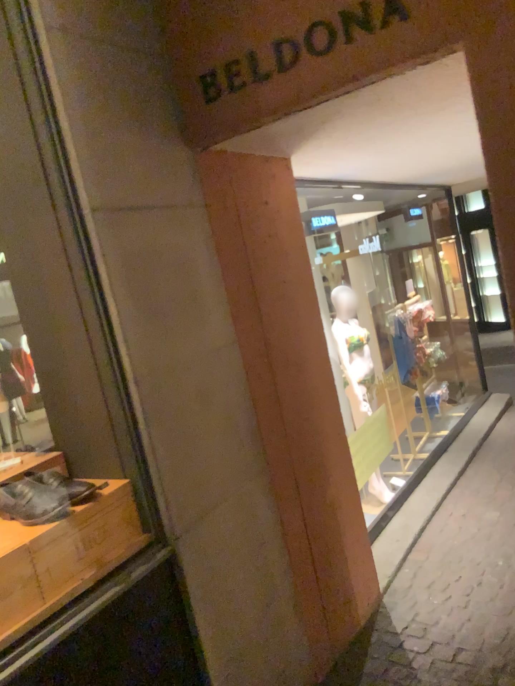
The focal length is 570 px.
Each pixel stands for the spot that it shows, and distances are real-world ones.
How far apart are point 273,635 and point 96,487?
912 mm

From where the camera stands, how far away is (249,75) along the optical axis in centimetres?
185

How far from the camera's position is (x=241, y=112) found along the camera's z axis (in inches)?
74.8

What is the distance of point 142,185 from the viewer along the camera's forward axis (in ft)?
5.90

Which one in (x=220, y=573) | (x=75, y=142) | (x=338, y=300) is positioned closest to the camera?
(x=75, y=142)

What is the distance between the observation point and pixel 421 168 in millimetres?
3824

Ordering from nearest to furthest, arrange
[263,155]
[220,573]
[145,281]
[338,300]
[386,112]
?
[145,281] < [220,573] < [386,112] < [263,155] < [338,300]

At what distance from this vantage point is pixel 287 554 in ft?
7.26

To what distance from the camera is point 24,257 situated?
1807 mm

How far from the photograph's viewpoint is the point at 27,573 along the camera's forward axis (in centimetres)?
143

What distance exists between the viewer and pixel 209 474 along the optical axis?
74.7 inches

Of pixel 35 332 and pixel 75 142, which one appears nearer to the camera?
pixel 75 142

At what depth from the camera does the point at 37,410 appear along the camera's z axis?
6.47 ft

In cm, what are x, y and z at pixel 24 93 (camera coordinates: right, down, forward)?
(-67, -70, 167)

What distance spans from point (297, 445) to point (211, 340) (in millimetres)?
665

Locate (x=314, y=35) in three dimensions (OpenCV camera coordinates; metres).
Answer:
(0.17, -0.90, 1.72)

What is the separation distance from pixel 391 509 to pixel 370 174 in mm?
2190

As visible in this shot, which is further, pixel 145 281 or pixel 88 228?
pixel 145 281

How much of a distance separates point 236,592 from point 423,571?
145cm

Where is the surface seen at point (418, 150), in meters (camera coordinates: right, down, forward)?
(0.86, -0.99, 3.05)

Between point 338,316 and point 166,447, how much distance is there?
3.03 meters

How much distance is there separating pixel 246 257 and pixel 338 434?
37.4 inches
